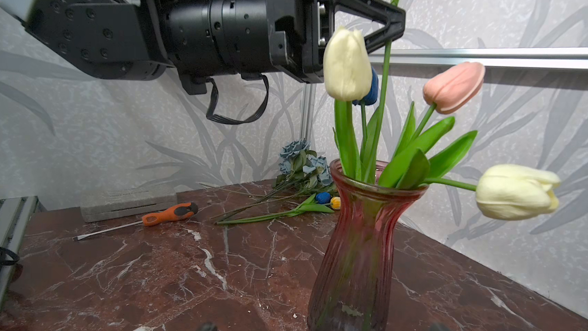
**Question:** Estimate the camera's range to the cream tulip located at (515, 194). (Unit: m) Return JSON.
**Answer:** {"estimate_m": 0.147}

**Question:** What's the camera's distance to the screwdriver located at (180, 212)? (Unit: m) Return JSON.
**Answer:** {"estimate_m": 0.497}

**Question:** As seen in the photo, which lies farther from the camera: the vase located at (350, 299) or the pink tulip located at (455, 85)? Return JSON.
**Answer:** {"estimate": "vase"}

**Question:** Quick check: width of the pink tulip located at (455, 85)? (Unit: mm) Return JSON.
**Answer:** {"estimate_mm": 30}

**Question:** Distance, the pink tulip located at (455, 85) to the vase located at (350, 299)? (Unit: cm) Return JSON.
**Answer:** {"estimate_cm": 21.4}

